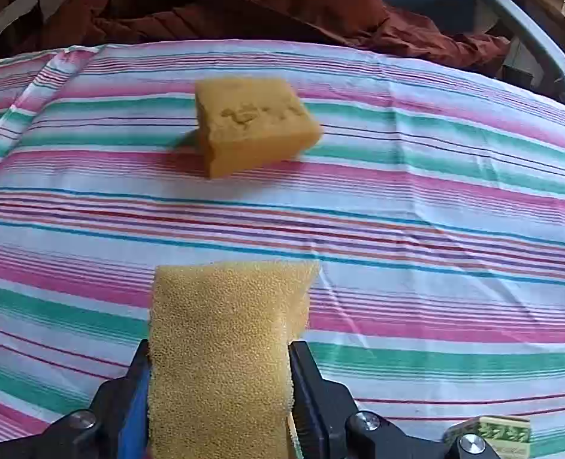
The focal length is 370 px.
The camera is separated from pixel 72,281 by 6.9 inches.
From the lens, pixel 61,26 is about 16.6 inches away.
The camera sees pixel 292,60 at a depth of 12.1 inches.
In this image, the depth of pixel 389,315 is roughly 6.9 inches.
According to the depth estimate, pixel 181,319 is 4.2 inches from the camera.
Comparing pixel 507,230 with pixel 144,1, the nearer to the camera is pixel 507,230.
